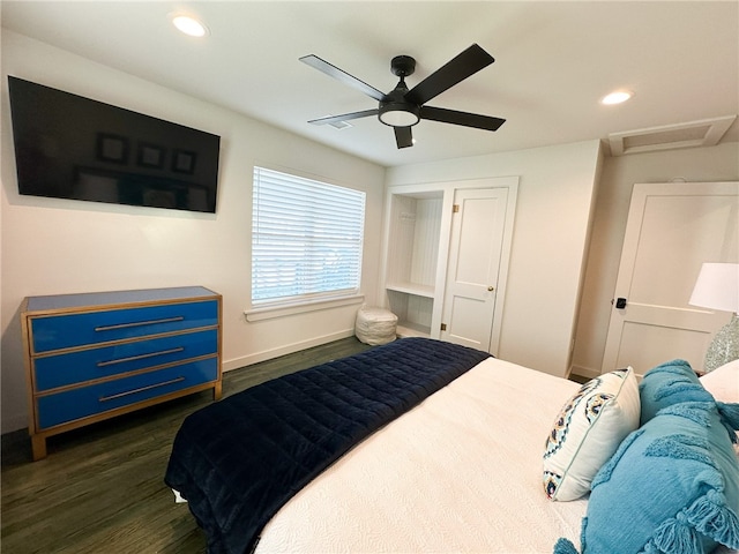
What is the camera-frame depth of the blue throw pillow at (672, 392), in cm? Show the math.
Edges: (639, 423), (714, 399)
Actual size parallel to the image plane ≈ 29.7 cm
Size in the image = √((714 − 639)² + (423 − 399)²) = 79 px
Focal length ≈ 300 px
Depth = focal length × actual size / size in the image = 300 × 29.7 / 79 = 112.8 cm
